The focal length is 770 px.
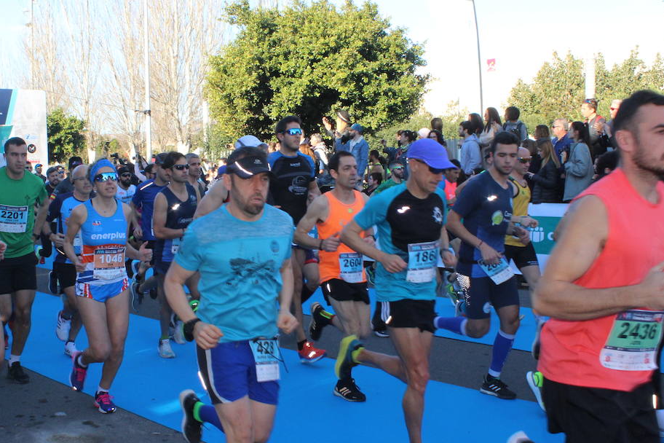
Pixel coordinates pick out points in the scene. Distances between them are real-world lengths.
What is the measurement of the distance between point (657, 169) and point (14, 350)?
576cm

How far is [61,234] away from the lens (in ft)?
24.3

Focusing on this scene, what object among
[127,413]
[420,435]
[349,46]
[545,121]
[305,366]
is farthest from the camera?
[545,121]

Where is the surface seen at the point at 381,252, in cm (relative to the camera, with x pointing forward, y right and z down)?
(485, 31, 19)

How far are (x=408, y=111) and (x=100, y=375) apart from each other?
18857 millimetres

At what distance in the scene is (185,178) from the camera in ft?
25.8

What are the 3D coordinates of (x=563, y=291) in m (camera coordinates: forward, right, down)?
(2.81, 0.83, 0.25)

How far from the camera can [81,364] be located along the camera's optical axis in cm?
594

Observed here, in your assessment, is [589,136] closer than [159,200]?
No

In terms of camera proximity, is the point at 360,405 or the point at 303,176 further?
the point at 303,176

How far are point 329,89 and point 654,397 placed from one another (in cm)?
2155

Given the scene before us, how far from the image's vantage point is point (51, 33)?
45.2 m

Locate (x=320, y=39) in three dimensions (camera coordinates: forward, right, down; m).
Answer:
(23.20, -0.35, -5.52)

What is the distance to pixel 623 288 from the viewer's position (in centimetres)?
274

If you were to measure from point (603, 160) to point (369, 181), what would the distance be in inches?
281

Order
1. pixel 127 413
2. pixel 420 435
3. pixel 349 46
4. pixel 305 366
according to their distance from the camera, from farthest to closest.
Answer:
1. pixel 349 46
2. pixel 305 366
3. pixel 127 413
4. pixel 420 435

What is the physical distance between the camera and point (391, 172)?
13746mm

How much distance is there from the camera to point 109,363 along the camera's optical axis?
5.82 m

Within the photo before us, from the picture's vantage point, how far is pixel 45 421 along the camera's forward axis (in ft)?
18.5

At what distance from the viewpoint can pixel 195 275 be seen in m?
7.97

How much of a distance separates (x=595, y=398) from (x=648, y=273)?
0.51m

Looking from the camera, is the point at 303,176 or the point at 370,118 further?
the point at 370,118

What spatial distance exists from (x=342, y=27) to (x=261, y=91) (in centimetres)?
345
